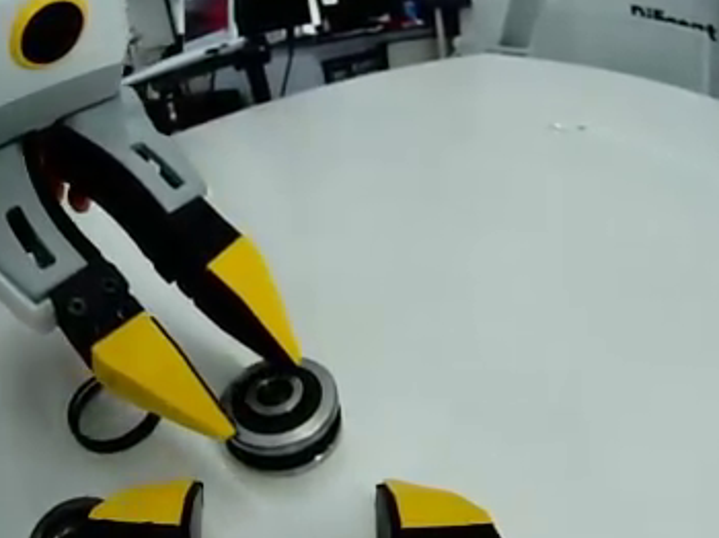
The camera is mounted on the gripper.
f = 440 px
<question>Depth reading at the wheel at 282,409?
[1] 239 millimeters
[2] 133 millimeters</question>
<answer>2</answer>
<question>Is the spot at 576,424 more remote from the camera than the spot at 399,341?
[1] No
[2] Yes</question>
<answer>1</answer>
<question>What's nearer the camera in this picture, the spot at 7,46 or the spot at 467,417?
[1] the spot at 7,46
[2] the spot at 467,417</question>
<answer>1</answer>
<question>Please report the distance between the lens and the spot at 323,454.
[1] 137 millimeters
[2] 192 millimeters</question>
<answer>1</answer>
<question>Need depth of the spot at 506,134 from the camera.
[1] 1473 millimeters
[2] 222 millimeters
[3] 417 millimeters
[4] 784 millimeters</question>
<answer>3</answer>
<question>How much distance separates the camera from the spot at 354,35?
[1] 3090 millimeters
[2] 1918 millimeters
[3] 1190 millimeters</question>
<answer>2</answer>
